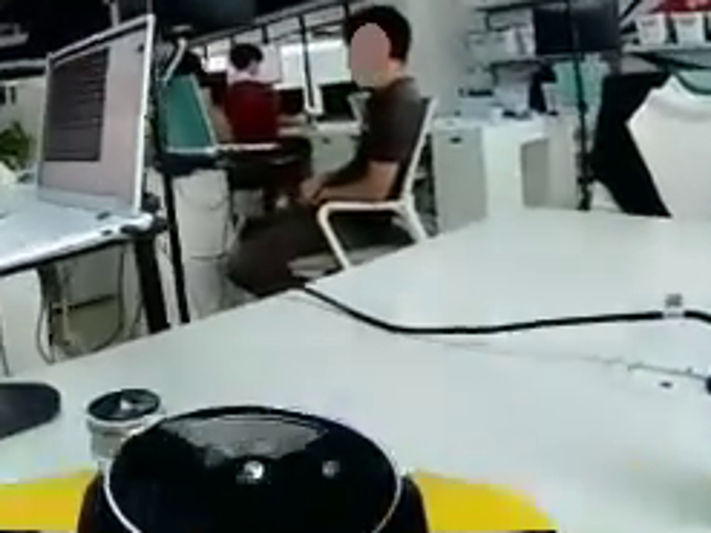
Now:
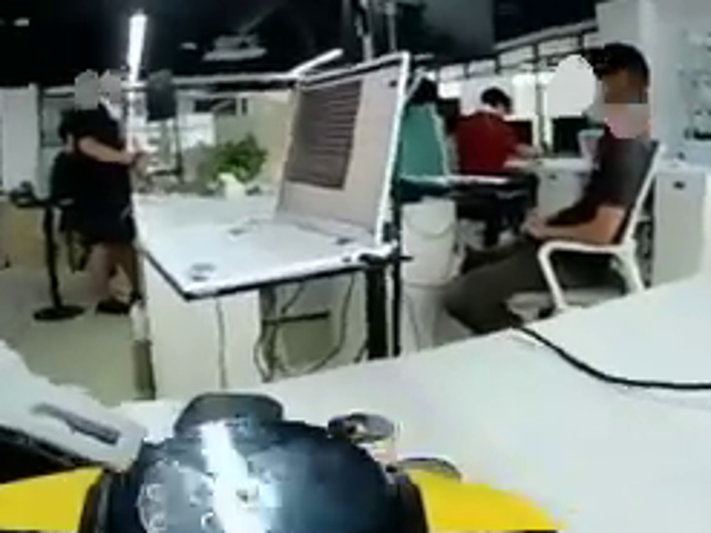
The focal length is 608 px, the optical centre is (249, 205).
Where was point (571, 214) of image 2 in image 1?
[343, 174]
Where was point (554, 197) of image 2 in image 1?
[328, 160]
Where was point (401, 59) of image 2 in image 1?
[147, 23]
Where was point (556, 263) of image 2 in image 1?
[336, 223]
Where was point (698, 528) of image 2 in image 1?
[522, 466]
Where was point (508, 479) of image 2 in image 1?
hidden
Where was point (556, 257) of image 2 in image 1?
[336, 218]
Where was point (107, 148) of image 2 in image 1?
out of view
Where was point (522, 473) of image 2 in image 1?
hidden
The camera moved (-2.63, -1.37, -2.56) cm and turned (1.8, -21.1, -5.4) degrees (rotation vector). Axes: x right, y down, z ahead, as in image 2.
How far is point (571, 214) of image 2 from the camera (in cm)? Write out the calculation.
Same point in image 1: (343, 174)
Lens distortion: too large to triangulate
Depth ≈ 187.9 cm
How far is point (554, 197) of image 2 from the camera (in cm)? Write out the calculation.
Same point in image 1: (328, 160)
Lens distortion: too large to triangulate
Depth ≈ 367.7 cm
